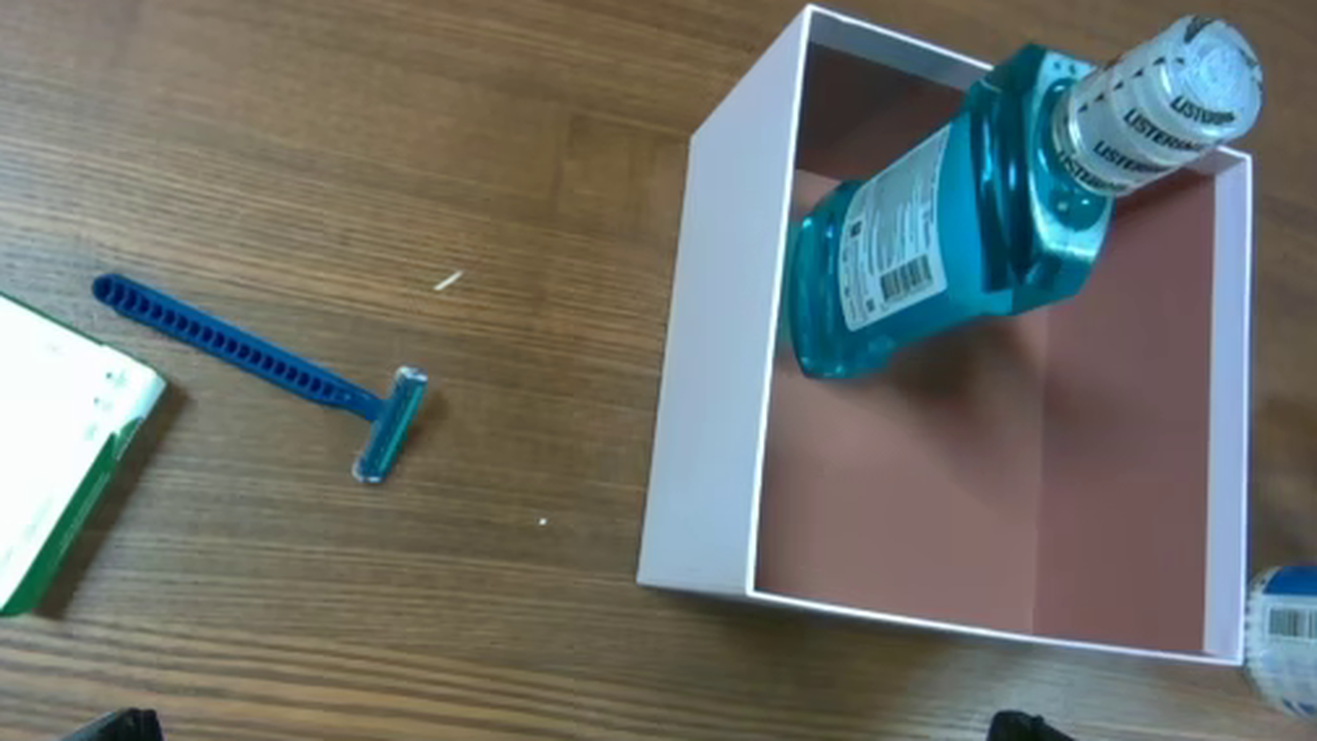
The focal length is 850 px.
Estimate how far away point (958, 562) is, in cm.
36.5
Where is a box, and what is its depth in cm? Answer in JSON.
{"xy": [994, 491], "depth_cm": 37.6}
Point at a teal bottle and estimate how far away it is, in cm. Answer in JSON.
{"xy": [942, 243], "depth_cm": 26.2}
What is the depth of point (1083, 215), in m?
0.23
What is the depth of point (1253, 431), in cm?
42.1
